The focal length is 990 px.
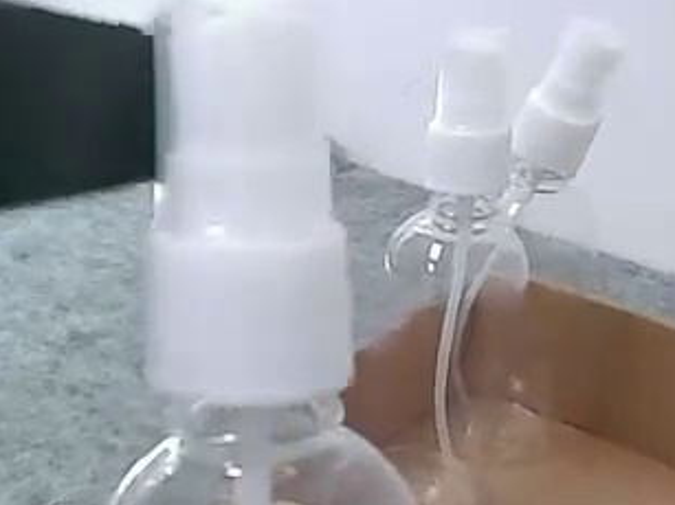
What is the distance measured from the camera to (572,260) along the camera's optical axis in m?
0.502

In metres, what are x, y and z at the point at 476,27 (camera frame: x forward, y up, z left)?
(0.524, 0.113, -0.069)

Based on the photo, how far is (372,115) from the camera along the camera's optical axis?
0.586 meters

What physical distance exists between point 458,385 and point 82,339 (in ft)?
0.491

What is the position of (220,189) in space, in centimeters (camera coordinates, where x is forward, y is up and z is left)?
(10.9, 0.7, 1.3)

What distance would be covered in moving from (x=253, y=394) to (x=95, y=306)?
318mm

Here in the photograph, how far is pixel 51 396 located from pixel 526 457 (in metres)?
0.172

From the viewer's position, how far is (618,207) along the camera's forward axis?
0.502 metres

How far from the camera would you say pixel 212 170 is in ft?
0.356

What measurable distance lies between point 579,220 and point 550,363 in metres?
0.170

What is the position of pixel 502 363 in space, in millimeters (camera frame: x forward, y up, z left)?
(365, -41, -60)

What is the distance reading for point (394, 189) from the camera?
57.1 cm

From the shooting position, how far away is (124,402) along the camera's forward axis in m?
0.353

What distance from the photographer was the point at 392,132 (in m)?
0.580

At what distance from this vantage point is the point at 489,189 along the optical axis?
0.961ft

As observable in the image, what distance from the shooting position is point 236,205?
10.9 centimetres
